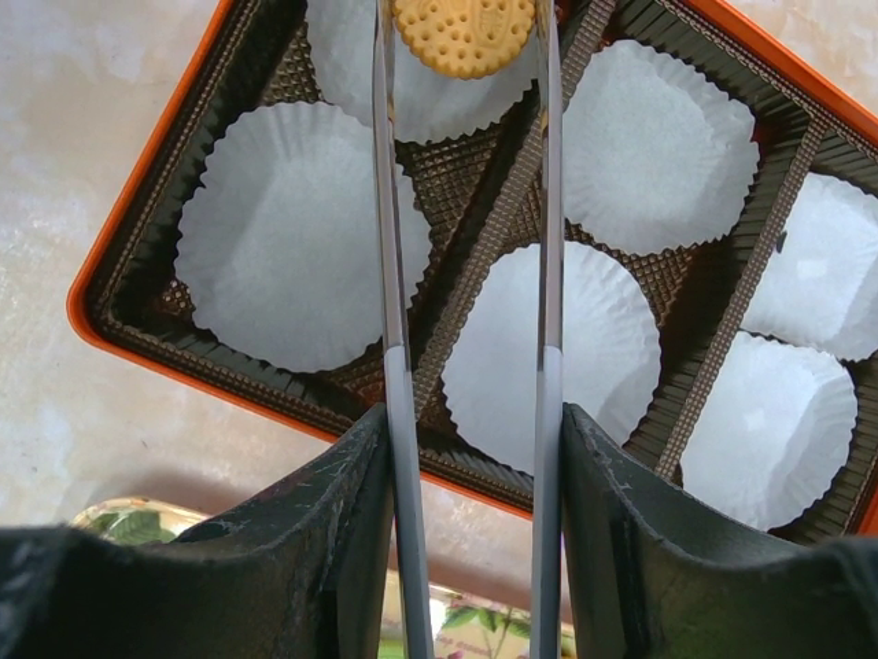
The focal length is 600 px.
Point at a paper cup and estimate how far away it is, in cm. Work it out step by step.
Position in the image: (276, 267)
Opposite edges: (267, 107), (284, 367)
Apparent span = √((284 - 267)² + (367 - 107)²) = 261 px
Actual span ≈ 9.4 cm
Depth = focal length × actual span / apparent span = 600 × 9.4 / 261 = 21.6 cm
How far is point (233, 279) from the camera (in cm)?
22.2
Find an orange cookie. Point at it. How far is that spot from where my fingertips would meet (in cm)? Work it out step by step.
Where the fingertips would meet: at (481, 415), depth ≈ 14.9 cm
Orange cookie: at (465, 35), depth ≈ 19.3 cm
Forward = object depth - fingertip depth = 19.3 - 14.9 = 4.4 cm
Right of the fingertips ≈ -0.6 cm
Down from the fingertips ≈ -11.8 cm
Straight-line distance = √(forward² + right² + down²) = √(4.4² + (-0.6)² + (-11.8)²) = 12.6 cm
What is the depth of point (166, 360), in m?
0.18
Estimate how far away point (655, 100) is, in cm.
25.9
